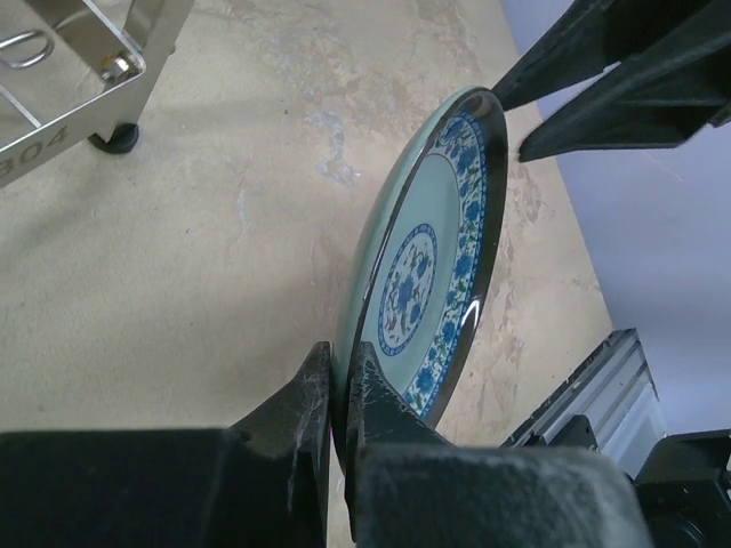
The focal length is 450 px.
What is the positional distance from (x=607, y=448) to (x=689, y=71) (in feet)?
1.376

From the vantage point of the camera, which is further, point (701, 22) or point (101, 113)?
point (101, 113)

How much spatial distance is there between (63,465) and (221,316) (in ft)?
0.704

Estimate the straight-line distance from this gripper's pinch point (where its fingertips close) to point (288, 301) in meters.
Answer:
0.126

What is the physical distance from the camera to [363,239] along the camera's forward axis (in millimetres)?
109

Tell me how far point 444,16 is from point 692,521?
471 millimetres

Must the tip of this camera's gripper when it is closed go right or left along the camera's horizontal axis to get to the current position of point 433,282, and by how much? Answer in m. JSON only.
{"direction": "right", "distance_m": 0.036}

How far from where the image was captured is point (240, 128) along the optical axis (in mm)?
270

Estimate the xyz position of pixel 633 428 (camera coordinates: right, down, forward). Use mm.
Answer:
(307, 177, 515)

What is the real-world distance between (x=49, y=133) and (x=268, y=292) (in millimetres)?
137

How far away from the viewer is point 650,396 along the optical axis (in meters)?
0.564

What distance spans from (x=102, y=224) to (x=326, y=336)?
136 millimetres

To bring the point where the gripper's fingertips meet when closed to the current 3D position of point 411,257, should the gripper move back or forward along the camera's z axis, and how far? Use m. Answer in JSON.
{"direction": "forward", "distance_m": 0.021}

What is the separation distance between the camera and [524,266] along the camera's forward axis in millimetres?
448

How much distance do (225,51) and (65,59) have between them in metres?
0.091

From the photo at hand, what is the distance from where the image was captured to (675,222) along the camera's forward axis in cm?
50.9

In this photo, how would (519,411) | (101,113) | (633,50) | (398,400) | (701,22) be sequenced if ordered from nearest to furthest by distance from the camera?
1. (398,400)
2. (701,22)
3. (101,113)
4. (633,50)
5. (519,411)

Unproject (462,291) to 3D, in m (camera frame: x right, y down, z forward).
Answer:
(0.047, 0.007, 0.231)

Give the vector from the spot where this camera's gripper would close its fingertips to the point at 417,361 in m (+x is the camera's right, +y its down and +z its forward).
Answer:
(0.030, 0.014, 0.062)

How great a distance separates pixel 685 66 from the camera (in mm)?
155

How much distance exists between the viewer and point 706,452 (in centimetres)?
29.2

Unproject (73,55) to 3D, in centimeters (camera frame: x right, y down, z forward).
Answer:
(-14.8, -11.0, 21.8)

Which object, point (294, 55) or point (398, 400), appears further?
point (294, 55)

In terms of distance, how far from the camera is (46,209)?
0.197 meters

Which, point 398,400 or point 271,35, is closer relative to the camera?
point 398,400

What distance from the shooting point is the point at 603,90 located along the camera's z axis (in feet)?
0.504

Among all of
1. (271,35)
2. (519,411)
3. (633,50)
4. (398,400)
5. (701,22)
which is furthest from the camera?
(519,411)
